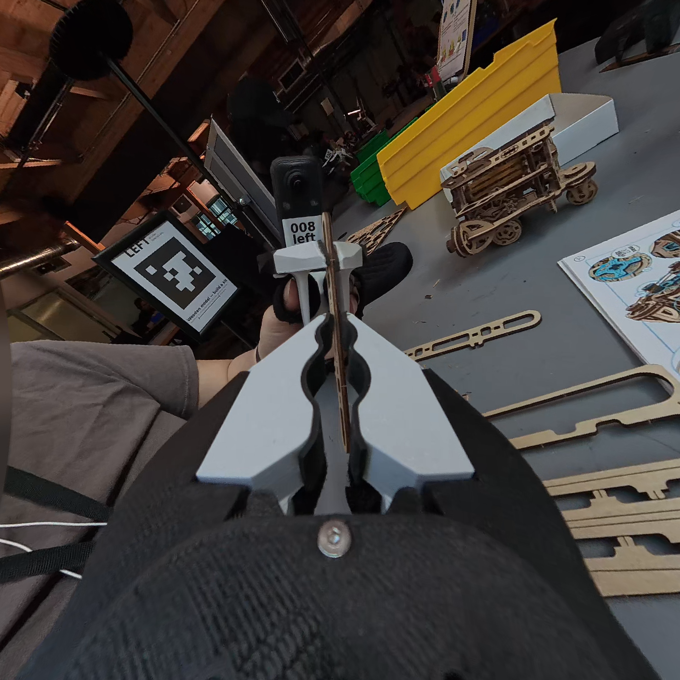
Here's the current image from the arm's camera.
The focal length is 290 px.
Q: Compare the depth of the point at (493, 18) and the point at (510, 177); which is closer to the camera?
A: The point at (510, 177).
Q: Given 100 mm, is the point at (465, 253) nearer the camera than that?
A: Nope.
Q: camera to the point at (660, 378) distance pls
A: 132 mm.
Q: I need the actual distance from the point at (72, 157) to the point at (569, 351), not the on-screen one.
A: 6420 mm.
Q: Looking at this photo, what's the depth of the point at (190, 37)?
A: 3703 mm.
